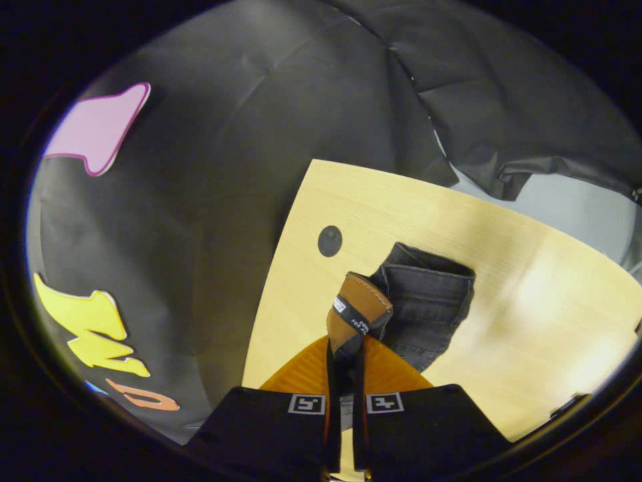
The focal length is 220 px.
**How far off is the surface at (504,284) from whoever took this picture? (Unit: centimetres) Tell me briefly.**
In this image, the depth of the surface at (504,284) is roughly 16.7 centimetres.

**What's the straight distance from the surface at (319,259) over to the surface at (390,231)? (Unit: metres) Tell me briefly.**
Going straight from the surface at (319,259) to the surface at (390,231) covers 0.149 metres.

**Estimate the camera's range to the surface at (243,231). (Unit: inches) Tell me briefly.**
The distance from the camera to the surface at (243,231) is 16.1 inches.

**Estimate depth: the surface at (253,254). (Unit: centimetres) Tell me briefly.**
In this image, the depth of the surface at (253,254) is roughly 45.2 centimetres.

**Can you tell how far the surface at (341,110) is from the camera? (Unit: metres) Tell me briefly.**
In camera coordinates, the surface at (341,110) has a depth of 0.372 metres.

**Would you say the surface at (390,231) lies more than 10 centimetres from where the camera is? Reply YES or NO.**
YES

